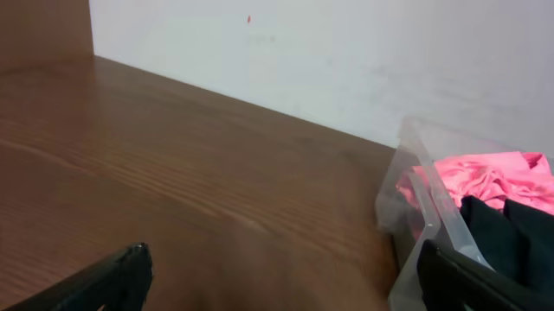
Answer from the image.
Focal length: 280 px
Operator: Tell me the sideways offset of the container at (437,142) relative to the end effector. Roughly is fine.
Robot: 22 centimetres right
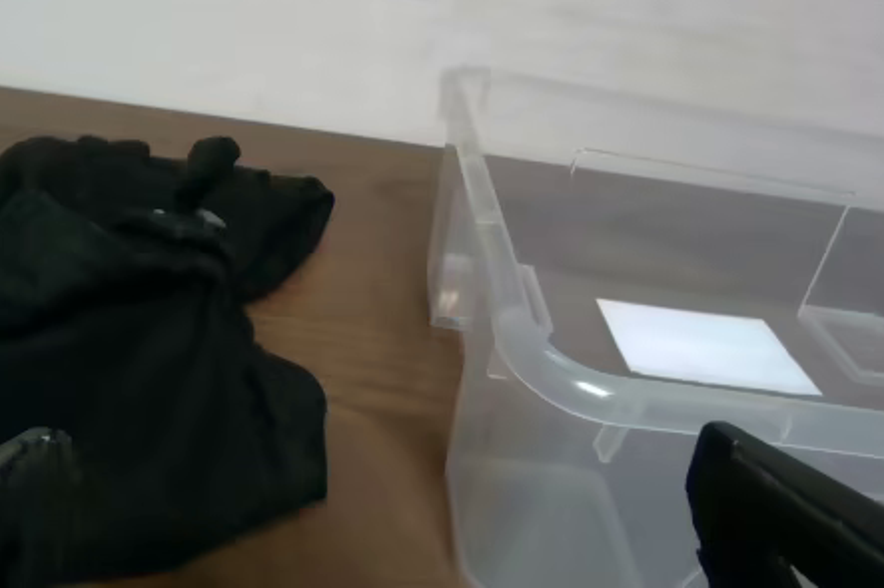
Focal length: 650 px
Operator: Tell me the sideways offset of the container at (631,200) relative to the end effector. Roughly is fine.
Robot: 18 centimetres right
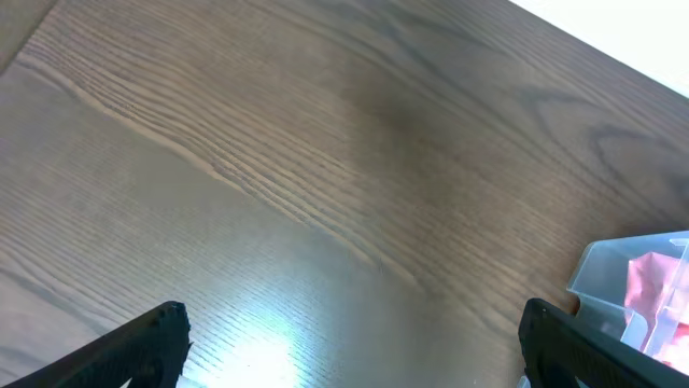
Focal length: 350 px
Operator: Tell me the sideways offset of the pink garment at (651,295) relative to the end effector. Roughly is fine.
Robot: 28 centimetres right
